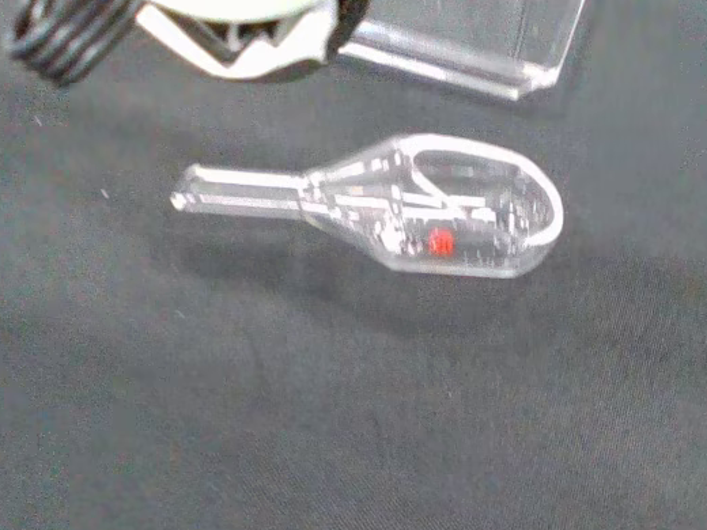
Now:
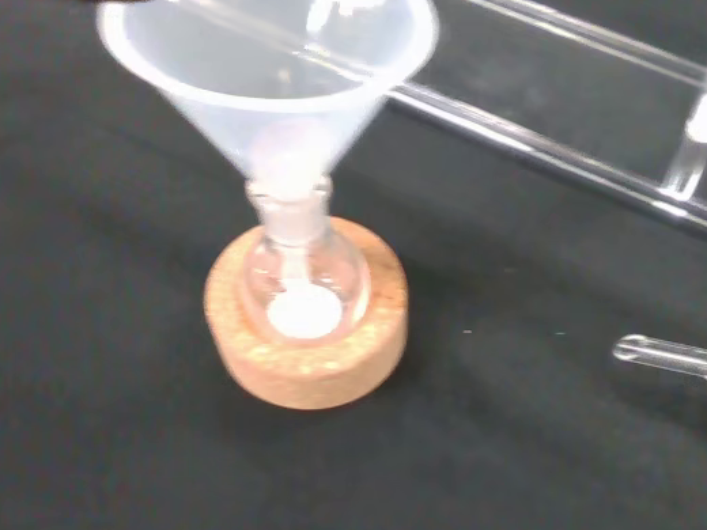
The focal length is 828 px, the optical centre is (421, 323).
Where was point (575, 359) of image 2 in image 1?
[125, 224]
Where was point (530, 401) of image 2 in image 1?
[44, 287]
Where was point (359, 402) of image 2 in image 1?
out of view
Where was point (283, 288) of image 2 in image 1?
out of view
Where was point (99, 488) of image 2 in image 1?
out of view
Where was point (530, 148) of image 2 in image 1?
out of view
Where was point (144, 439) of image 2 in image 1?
out of view
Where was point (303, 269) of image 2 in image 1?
out of view
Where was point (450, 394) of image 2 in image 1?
out of view
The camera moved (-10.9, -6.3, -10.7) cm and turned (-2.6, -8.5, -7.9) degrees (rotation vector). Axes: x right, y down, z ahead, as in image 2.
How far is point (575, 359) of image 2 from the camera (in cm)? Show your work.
Match in image 1: (125, 224)
Lens distortion: small
With the camera's turn undone = (125, 224) rotated by (2.6, 8.5, 7.9) degrees = (274, 160)
Disparity in x = 274 - 575 = -301 px
Pixels from centre = 274 - 421 = -147 px
Depth = (focal length * move right - pixels from centre * move ahead) / disparity = (828 * (-10.9) - (-147) * (-10.7)) / (-301) = (-9025.2 - 1572.9) / (-301) = -10598.1 / (-301) = 35.2 cm
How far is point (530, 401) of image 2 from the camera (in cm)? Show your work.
Match in image 1: (44, 287)
Lens distortion: small
With the camera's turn undone = (44, 287) rotated by (2.6, 8.5, 7.9) degrees = (193, 211)
Disparity in x = 193 - 530 = -337 px
Pixels from centre = 193 - 421 = -228 px
Depth = (focal length * move right - pixels from centre * move ahead) / disparity = (828 * (-10.9) - (-228) * (-10.7)) / (-337) = (-9025.2 - 2439.6) / (-337) = -11464.8 / (-337) = 34.0 cm
